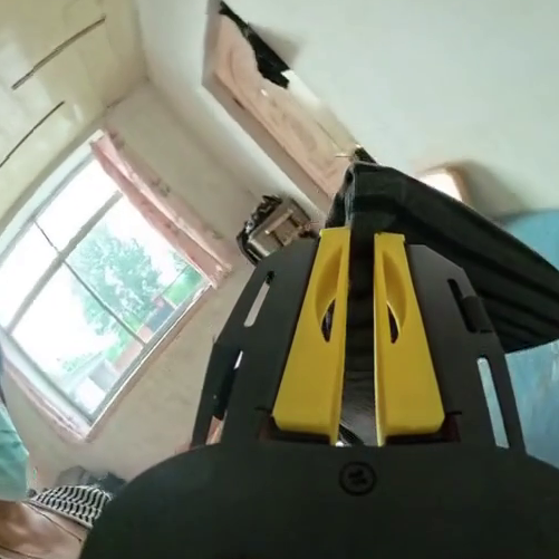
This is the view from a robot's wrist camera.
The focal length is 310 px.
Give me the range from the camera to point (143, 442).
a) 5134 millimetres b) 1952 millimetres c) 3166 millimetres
c)
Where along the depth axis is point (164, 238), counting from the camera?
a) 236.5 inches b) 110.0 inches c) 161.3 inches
b)
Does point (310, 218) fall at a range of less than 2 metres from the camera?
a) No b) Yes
a)
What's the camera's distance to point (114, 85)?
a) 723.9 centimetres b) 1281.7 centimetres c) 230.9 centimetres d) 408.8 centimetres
c)
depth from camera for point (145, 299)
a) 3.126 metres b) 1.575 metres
a)
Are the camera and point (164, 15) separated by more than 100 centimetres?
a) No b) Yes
b)
